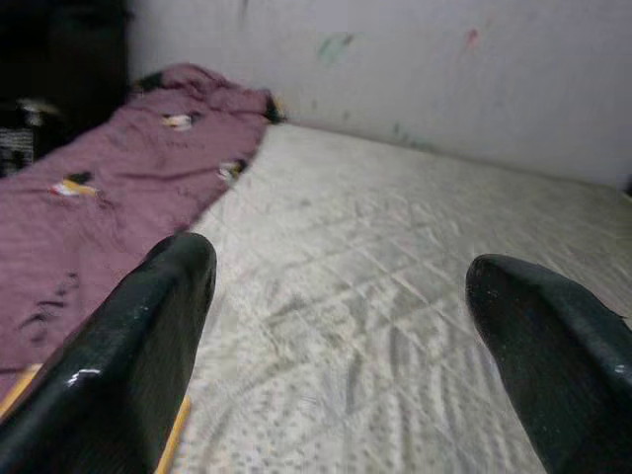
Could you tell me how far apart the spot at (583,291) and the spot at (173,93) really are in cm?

139.0 centimetres

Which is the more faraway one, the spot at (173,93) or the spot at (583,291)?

The spot at (173,93)

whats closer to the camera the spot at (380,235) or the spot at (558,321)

The spot at (558,321)

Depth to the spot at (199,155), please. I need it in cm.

99.2 centimetres

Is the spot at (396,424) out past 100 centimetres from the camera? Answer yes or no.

No

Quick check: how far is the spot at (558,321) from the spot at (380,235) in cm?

81.2 centimetres

